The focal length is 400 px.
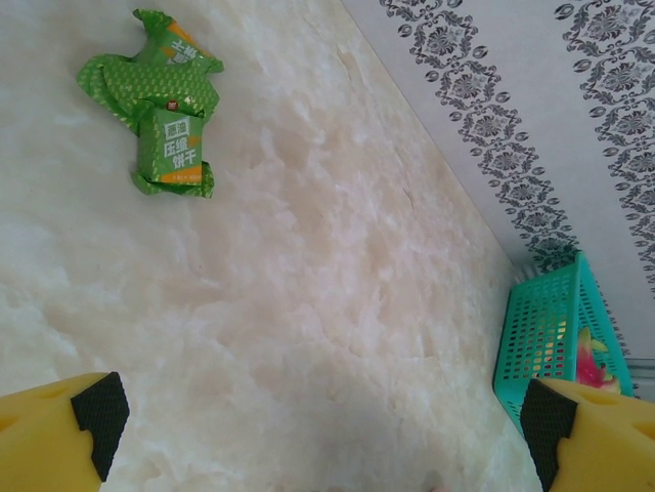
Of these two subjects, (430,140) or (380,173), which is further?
(430,140)

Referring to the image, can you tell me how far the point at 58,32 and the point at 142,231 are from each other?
0.115 meters

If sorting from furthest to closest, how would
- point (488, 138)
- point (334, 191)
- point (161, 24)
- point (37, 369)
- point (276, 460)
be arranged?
point (488, 138), point (334, 191), point (276, 460), point (161, 24), point (37, 369)

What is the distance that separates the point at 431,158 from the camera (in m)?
0.511

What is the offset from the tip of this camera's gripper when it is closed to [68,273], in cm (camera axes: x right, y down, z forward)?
(-12.8, -2.2, 10.8)

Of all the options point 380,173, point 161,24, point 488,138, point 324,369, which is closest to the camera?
point 161,24

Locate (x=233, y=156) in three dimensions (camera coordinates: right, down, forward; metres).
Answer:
(-0.062, -0.067, 0.288)

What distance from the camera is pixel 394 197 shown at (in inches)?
17.12

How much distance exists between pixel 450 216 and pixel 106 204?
1.383ft

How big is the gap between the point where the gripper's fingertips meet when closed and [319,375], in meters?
0.231

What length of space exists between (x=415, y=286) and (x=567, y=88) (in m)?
0.262

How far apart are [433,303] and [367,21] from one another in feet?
1.039

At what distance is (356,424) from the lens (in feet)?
1.107

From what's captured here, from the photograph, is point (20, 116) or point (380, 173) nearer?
point (20, 116)

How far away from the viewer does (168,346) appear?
0.763ft

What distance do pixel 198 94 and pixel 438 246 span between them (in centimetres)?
34.1

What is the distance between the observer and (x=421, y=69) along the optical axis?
1.478 ft

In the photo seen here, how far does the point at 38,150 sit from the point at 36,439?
7.16 inches

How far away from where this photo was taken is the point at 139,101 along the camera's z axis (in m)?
0.222

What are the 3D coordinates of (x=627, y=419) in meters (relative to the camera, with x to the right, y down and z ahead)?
(0.057, 0.031, 0.074)

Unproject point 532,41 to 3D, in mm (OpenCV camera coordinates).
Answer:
(209, -204, 392)

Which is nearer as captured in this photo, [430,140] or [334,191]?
[334,191]

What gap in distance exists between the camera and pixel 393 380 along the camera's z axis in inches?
15.08

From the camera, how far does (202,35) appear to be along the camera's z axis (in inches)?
11.16

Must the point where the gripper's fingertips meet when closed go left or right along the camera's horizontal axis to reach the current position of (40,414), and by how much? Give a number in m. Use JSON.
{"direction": "left", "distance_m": 0.052}

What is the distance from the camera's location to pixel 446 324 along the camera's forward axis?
47.4cm

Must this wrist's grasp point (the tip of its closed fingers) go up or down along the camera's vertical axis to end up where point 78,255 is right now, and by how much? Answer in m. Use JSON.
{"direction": "up", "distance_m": 0.031}
